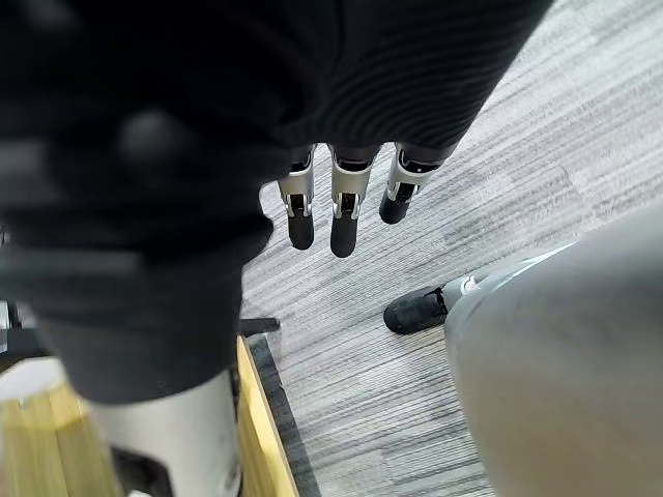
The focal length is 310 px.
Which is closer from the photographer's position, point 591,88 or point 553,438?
point 553,438

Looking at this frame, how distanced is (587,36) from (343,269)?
1.744 feet

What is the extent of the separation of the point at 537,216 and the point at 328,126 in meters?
0.521

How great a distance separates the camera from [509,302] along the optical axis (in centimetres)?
13.9

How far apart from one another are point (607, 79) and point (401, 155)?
1.882 feet

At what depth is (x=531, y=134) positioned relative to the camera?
1.606ft

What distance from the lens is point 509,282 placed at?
15.1 cm

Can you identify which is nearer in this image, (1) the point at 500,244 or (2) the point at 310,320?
(1) the point at 500,244

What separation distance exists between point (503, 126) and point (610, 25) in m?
0.210

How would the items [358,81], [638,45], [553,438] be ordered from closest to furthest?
[358,81] < [553,438] < [638,45]

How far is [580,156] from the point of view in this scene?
1.518 ft

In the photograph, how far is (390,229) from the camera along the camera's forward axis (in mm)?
559

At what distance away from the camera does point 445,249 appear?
521mm

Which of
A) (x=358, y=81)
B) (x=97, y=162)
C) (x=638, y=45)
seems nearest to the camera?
(x=97, y=162)

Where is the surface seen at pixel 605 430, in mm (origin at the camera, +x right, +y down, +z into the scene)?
(79, 48, 86)

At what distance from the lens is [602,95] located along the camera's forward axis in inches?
18.09

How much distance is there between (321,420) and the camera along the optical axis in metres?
0.570

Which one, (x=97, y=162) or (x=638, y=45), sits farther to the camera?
(x=638, y=45)

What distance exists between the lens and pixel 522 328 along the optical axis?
0.399 ft

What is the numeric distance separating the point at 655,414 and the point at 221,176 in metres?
0.115

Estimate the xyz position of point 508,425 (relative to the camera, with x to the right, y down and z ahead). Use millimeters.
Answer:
(57, 51, 96)

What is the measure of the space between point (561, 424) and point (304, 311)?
0.538 meters

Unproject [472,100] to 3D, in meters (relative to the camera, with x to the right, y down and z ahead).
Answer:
(0.034, -0.036, 0.071)
